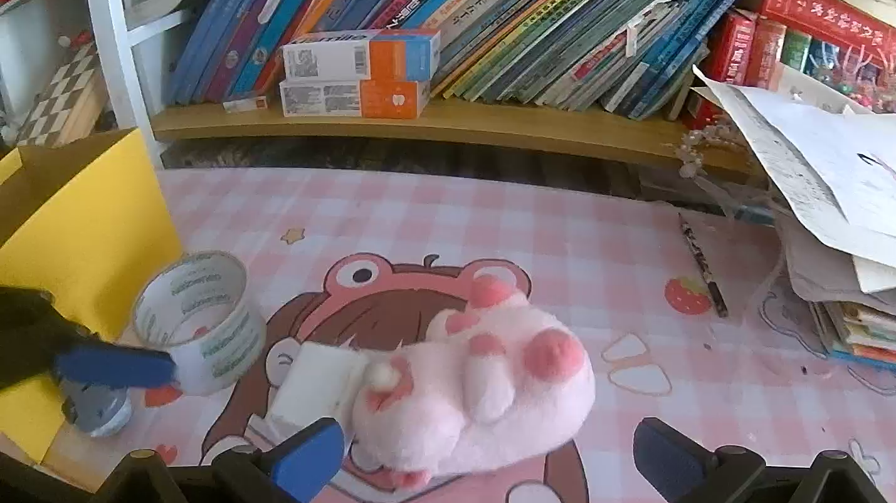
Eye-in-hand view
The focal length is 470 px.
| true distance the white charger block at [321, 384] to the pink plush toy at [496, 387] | 9.6 cm |
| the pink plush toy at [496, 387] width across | 6.7 cm |
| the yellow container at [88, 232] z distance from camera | 22.2 cm |
